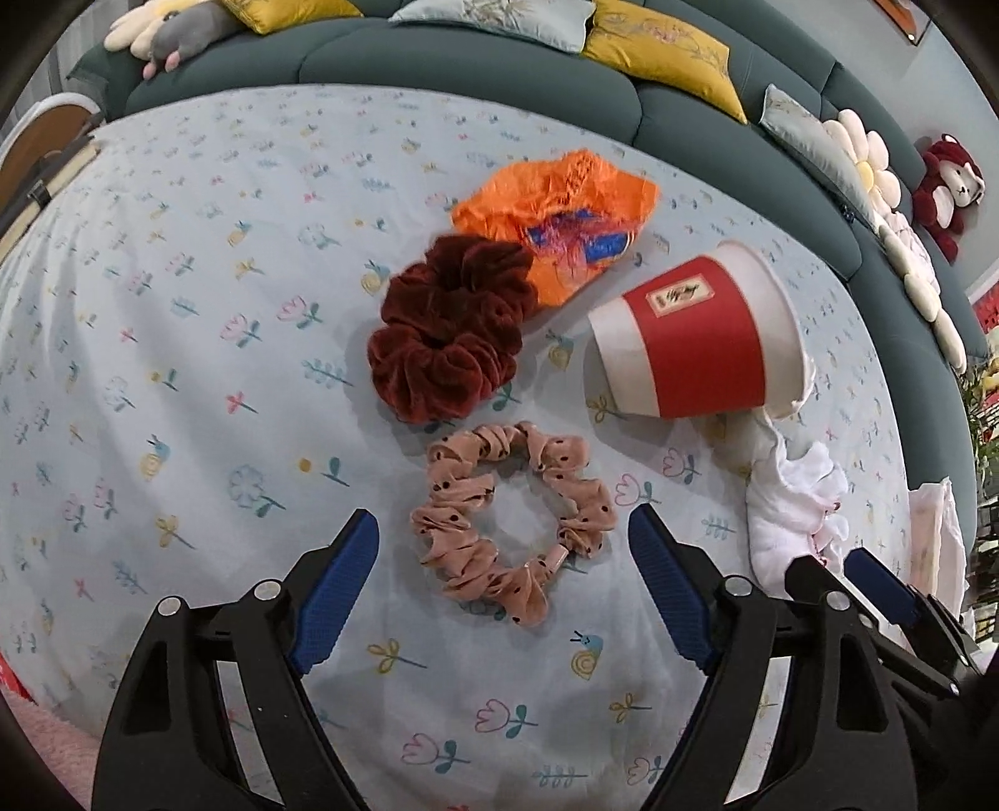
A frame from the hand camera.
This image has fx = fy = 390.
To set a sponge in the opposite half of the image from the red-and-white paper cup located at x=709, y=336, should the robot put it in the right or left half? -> left
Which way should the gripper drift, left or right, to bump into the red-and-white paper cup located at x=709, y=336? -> right
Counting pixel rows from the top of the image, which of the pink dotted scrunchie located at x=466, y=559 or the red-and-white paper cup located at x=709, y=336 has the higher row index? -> the pink dotted scrunchie
